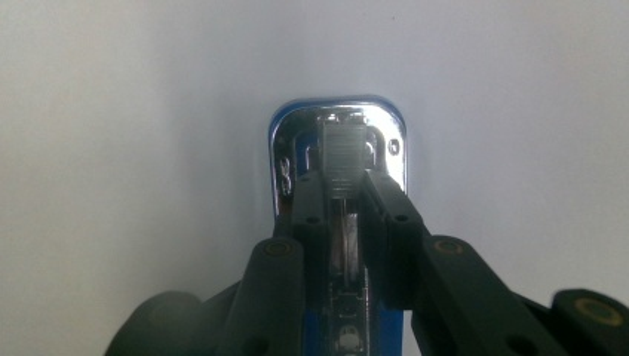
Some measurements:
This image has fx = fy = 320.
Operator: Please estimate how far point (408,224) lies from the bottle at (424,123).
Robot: I can't tell, because I don't see any bottle.
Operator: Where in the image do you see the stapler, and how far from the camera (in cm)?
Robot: (337,126), 9.7 cm
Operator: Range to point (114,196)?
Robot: That's 14.7 cm.
